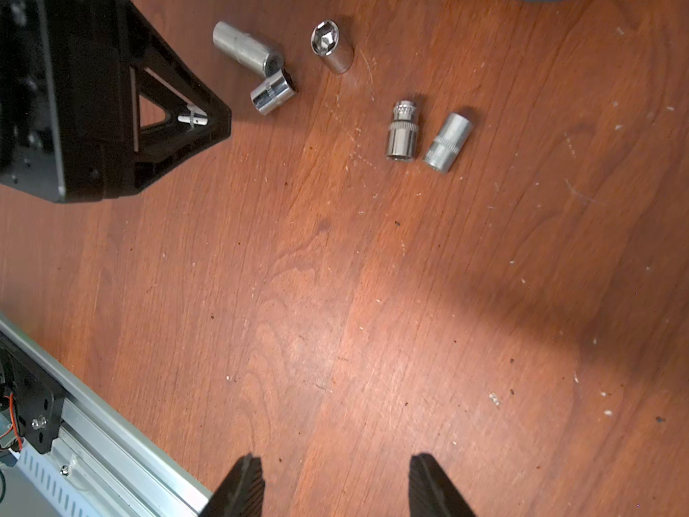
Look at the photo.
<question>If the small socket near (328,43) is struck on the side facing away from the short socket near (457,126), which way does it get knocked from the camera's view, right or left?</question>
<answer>Right.</answer>
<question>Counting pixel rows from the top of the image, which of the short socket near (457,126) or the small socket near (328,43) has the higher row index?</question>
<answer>The short socket.</answer>
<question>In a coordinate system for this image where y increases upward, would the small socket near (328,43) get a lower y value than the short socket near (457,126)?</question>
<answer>No.</answer>
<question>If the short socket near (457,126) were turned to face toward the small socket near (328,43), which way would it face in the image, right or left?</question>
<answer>Left.</answer>
